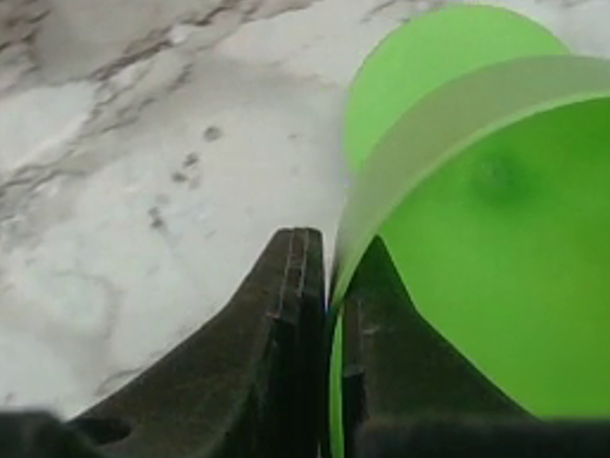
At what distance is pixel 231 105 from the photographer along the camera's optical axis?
1.071 feet

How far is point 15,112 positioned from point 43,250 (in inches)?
1.95

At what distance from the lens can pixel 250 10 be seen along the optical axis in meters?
0.324

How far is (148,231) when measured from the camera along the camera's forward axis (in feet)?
1.088

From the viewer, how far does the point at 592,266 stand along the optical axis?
0.176 metres

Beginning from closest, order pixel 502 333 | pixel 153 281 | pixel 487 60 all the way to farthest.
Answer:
1. pixel 502 333
2. pixel 487 60
3. pixel 153 281

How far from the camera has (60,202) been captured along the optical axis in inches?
13.14

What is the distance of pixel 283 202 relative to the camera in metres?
0.327

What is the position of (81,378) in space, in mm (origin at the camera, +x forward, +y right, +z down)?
(337, -77, 51)

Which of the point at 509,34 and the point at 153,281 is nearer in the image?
the point at 509,34

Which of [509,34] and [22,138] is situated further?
[22,138]

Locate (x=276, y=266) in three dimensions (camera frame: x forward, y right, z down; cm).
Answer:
(12.7, -0.4, 0.5)

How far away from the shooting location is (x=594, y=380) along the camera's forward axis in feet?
0.558

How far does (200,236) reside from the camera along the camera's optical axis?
330 millimetres

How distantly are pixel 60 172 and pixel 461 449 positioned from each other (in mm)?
315

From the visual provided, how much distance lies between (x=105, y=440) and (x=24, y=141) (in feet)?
0.917

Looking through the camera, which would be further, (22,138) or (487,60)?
(22,138)

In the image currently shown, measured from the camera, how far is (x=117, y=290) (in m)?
0.334

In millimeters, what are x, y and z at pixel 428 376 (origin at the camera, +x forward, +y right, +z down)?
(88, 12, 14)

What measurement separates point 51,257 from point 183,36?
0.296 feet

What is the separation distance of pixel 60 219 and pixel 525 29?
0.173 meters

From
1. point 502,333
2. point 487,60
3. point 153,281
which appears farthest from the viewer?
point 153,281

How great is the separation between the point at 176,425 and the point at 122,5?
27.3 cm
